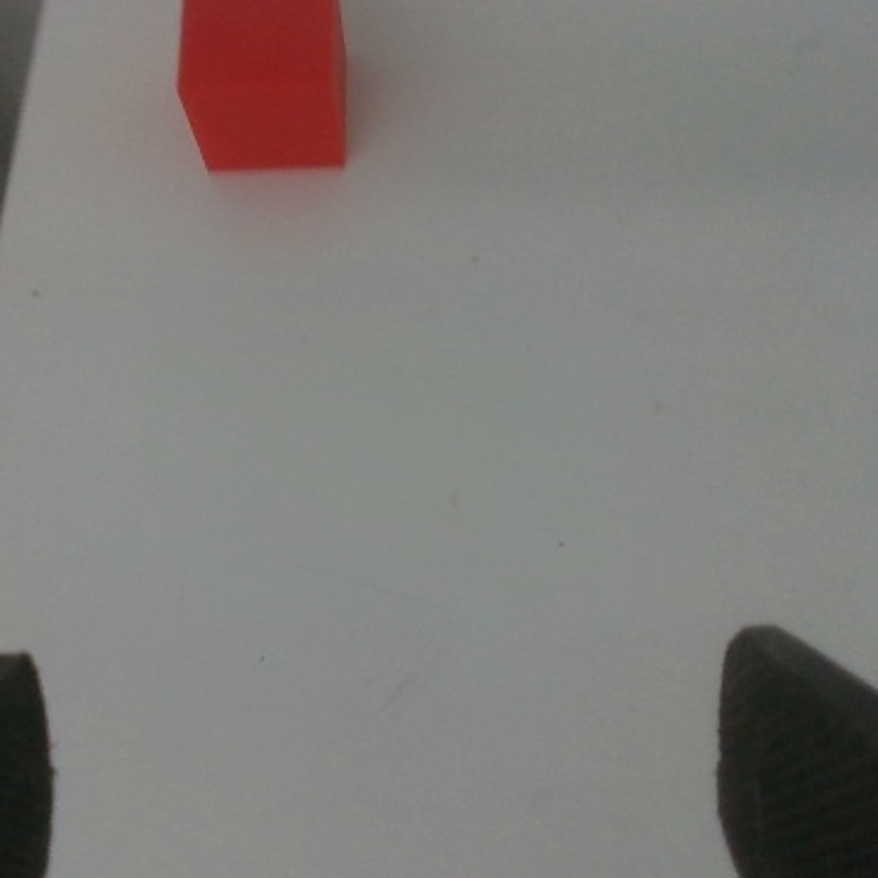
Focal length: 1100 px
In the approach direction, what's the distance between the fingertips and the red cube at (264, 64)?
286 mm.

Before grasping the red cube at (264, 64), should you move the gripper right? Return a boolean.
False

